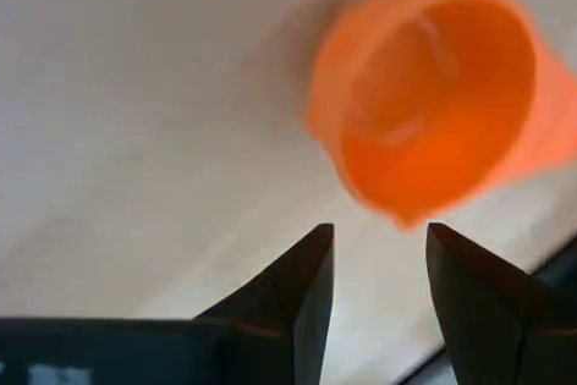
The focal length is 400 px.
I need the approach-axis distance from the fingertips to the orange cup at (438, 99).

That'd be 49 mm.

Sideways move to line up with the orange cup at (438, 99), please.

Maybe 25 mm to the right.

Tool frame: the orange cup at (438, 99)'s up/down offset from the tool axis?

30 mm up in the tool frame.

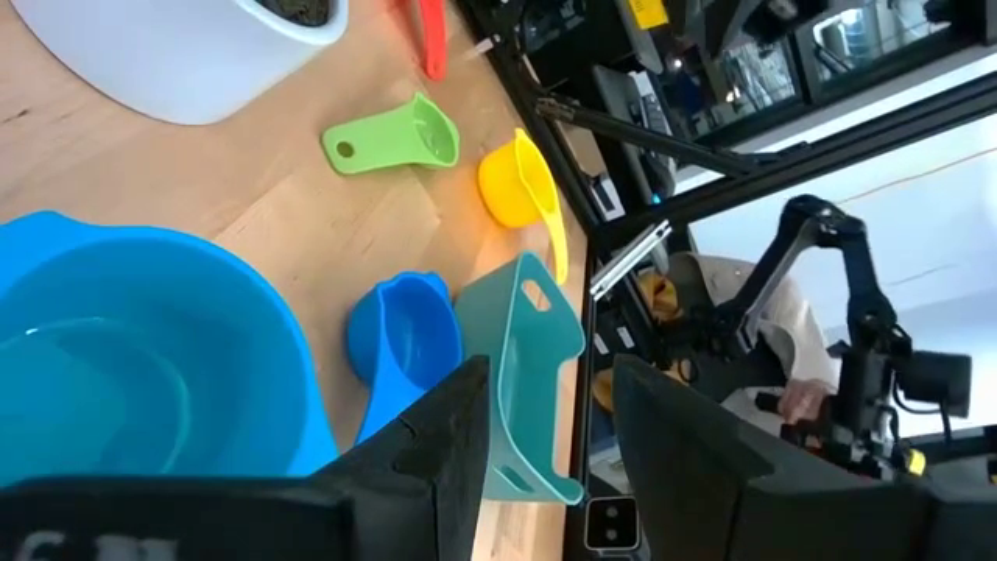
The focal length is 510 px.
I need the approach-axis distance from the fingertips to the large light blue cup at (140, 359).

That'd be 52 mm.

Sideways move to line up with the large light blue cup at (140, 359), please.

Maybe 131 mm to the left.

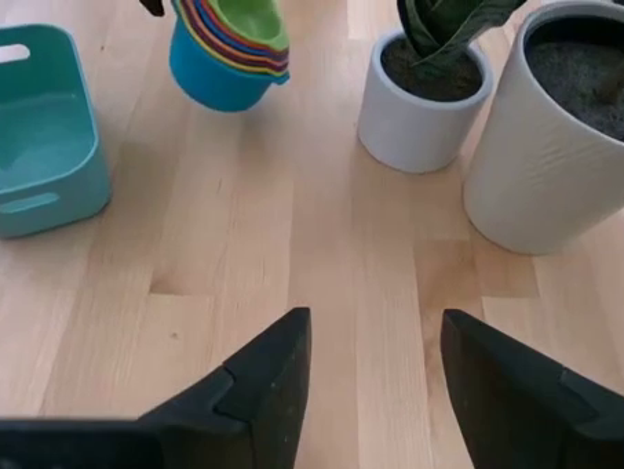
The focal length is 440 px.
I need the approach-axis distance from the fingertips to the nested measuring cups.

That'd be 225 mm.

Sideways move to line up with the nested measuring cups, please.

Maybe 82 mm to the left.

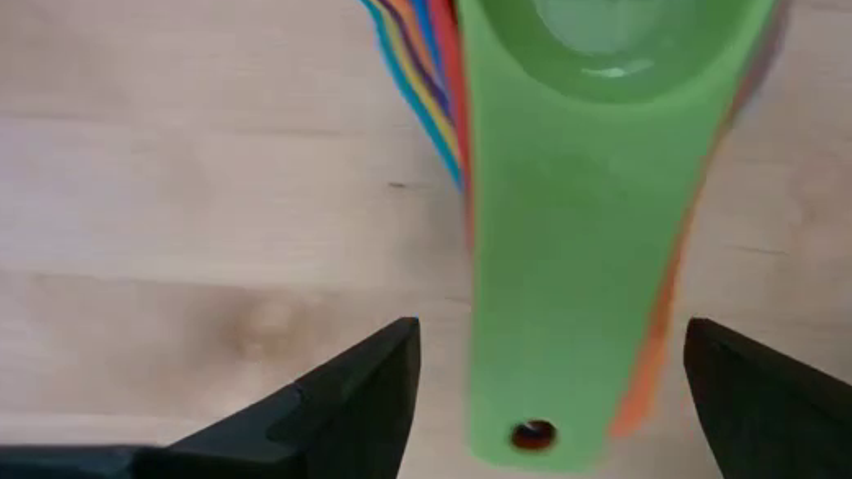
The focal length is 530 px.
Sideways move to line up with the measuring cups at (604, 44), please.

Maybe 8 mm to the right.

